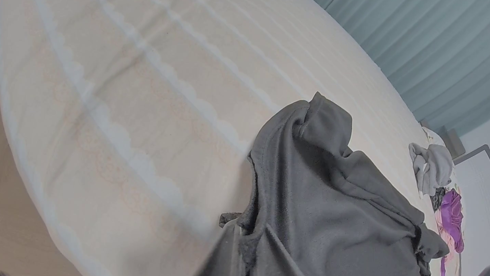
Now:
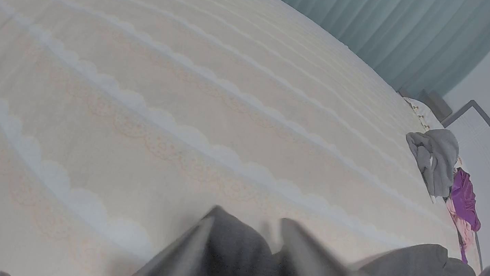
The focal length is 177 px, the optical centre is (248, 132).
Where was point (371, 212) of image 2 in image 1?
[365, 152]
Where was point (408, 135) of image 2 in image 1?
[410, 144]
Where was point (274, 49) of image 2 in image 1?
[322, 52]
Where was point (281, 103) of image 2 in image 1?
[323, 80]
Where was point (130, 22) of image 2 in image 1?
[245, 11]
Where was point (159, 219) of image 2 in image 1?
[275, 95]
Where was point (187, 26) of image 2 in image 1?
[275, 24]
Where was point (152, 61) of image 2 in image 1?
[263, 37]
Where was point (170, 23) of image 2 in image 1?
[266, 19]
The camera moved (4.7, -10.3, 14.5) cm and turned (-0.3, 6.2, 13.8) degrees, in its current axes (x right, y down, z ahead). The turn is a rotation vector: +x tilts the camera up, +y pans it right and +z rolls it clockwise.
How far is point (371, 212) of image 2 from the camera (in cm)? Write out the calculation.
In image 1: (365, 152)
Lens distortion: too large to triangulate
Depth ≈ 16.5 cm
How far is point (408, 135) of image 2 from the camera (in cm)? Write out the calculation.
In image 1: (410, 144)
Lens distortion: too large to triangulate
Depth ≈ 41.6 cm
